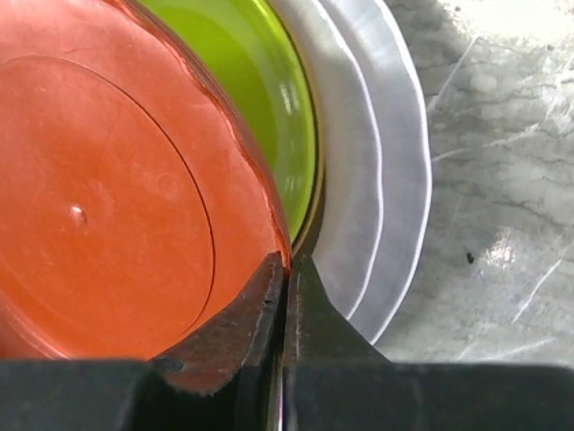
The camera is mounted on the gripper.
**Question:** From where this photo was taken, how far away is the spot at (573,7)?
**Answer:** around 17.9 cm

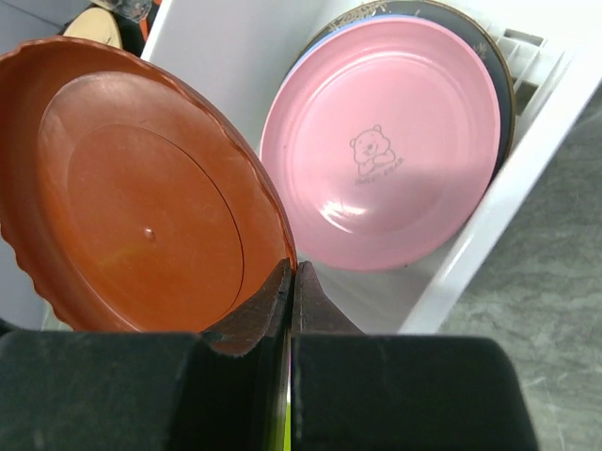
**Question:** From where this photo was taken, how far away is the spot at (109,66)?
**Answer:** around 14.2 cm

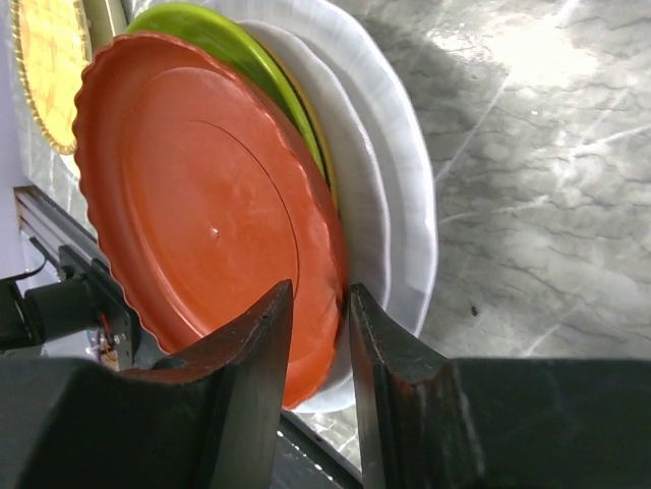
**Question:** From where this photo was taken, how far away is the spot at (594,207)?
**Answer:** around 14.1 cm

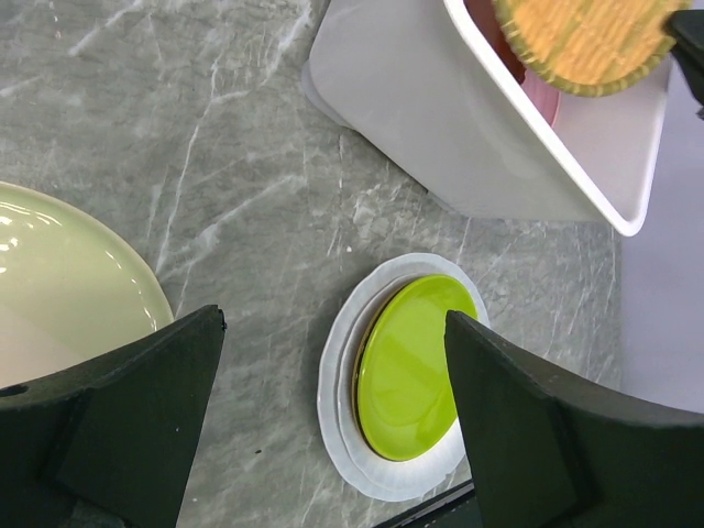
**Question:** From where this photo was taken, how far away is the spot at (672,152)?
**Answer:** around 70.1 cm

